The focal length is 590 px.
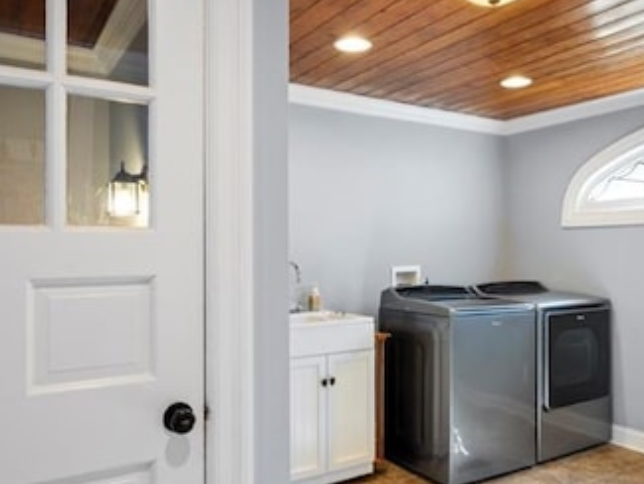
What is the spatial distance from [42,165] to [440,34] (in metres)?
1.99

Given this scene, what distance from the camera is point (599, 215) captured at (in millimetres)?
3888

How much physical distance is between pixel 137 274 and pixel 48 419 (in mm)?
349

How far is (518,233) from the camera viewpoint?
4.52m

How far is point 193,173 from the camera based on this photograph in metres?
1.43

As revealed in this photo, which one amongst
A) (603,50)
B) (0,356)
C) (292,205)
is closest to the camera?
(0,356)

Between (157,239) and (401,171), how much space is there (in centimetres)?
294

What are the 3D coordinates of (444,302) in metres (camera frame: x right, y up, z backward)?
(0.73, -0.36, -3.44)

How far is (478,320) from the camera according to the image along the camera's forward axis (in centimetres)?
324

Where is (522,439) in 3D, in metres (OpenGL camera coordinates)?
(1.19, -1.17, -3.38)

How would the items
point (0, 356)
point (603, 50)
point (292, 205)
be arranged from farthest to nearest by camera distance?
point (292, 205) → point (603, 50) → point (0, 356)

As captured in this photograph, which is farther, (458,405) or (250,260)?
(458,405)

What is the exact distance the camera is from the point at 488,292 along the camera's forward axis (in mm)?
3968

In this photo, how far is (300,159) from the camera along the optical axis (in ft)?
12.3

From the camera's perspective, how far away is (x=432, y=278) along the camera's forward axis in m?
4.25

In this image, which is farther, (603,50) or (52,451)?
(603,50)

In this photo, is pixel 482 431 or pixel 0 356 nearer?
pixel 0 356

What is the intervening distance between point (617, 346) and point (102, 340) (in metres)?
3.47

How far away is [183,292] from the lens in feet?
4.64

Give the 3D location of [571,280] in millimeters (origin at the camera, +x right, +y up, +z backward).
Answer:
(1781, -277, -4071)

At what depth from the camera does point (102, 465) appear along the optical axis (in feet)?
4.32

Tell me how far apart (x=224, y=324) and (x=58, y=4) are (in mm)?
785

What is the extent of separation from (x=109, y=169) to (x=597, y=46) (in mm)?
2448
